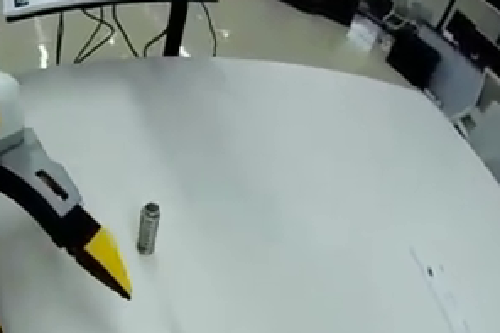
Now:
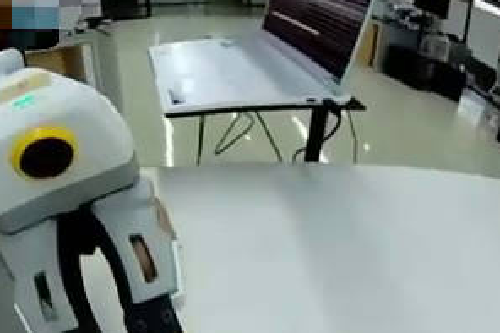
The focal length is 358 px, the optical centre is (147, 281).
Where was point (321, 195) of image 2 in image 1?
[173, 84]
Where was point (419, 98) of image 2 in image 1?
[306, 20]
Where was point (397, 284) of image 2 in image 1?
[253, 159]
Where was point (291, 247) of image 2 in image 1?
[137, 130]
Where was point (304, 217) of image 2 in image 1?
[153, 103]
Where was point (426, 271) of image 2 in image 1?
[287, 149]
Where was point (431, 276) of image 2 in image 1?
[293, 153]
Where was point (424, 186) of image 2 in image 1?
[290, 78]
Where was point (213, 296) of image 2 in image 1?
hidden
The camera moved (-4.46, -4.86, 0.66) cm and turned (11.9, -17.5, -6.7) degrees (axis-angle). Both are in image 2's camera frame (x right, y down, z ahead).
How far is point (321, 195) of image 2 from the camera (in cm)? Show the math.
In image 1: (173, 84)
Lens distortion: too large to triangulate
Depth ≈ 47.9 cm
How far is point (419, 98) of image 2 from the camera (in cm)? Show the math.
In image 1: (306, 20)
Lens distortion: too large to triangulate
Depth ≈ 288.6 cm
